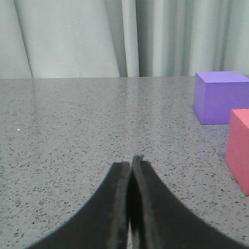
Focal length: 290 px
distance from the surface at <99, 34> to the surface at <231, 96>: 347 mm
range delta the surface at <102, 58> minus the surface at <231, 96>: 260 mm
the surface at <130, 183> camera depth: 105 mm
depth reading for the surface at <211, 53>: 634 mm
